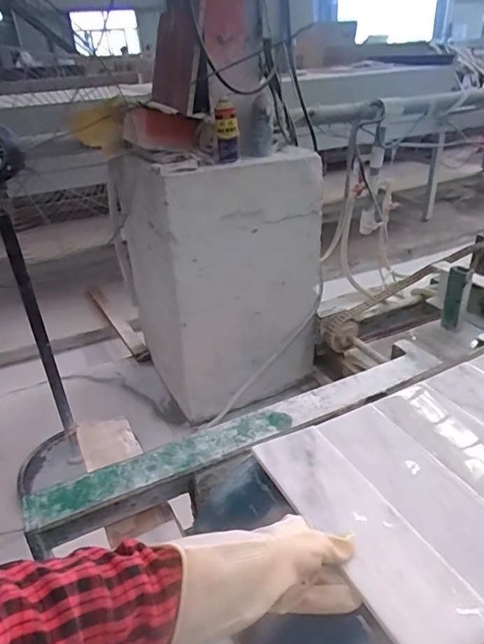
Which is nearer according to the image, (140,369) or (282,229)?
(282,229)

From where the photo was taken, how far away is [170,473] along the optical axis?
2.141 feet

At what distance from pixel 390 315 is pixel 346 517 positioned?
1694 millimetres

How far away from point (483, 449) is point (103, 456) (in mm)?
587

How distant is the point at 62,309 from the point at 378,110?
1.810m

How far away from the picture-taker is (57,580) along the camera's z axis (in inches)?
11.47

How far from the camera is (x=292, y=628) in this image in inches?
18.61

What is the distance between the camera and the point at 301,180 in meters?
1.446

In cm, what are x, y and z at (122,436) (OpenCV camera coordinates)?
(-20.9, 20.0, 81.0)

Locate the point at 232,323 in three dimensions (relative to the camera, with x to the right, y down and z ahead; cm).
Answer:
(-3.3, 0.4, 160.8)

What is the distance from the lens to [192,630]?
1.136 ft

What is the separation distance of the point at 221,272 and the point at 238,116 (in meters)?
0.461

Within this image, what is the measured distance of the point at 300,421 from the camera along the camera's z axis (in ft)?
2.359

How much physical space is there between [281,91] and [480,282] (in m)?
0.911

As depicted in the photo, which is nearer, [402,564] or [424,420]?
[402,564]

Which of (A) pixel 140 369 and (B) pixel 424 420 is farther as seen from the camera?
(A) pixel 140 369

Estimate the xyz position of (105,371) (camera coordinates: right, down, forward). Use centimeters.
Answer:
(-59.2, 21.8, 202.7)

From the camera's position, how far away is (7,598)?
0.262 meters

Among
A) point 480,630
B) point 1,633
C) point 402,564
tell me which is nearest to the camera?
point 1,633

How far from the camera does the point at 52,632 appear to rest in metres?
0.272

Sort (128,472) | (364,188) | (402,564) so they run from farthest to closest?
1. (364,188)
2. (128,472)
3. (402,564)

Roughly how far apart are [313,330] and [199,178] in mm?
728

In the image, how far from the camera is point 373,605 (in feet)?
1.475
